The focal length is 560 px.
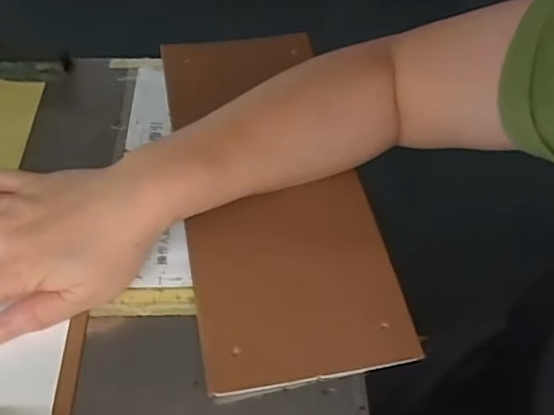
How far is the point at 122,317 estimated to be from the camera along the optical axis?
33.0cm

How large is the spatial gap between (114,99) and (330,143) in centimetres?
18.3

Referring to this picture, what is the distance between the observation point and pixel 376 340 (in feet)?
1.066

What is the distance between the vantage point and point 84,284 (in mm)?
311

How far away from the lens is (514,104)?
0.952ft

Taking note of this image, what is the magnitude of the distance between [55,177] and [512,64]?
26.5 cm

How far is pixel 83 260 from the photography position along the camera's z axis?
1.020 feet

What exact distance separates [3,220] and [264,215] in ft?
0.516

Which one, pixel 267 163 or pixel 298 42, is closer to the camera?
pixel 267 163

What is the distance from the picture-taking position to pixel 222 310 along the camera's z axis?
333 millimetres

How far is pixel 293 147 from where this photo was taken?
0.347 meters

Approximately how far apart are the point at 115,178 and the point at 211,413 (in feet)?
0.460

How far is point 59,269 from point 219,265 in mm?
94

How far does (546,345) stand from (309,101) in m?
0.198

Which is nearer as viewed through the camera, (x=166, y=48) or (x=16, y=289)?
(x=16, y=289)

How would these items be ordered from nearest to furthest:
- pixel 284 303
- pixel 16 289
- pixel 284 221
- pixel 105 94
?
pixel 16 289, pixel 284 303, pixel 284 221, pixel 105 94

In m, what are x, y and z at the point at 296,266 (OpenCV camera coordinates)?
(0.012, 0.038, 0.361)

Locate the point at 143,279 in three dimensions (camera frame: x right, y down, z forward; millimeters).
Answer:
(-82, 44, 345)

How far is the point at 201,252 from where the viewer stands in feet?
1.166

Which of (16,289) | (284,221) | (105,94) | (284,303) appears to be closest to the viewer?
(16,289)

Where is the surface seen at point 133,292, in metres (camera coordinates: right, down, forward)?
(-0.086, 0.051, 0.339)

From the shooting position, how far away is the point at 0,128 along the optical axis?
16.30 inches

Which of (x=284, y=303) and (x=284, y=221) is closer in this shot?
(x=284, y=303)
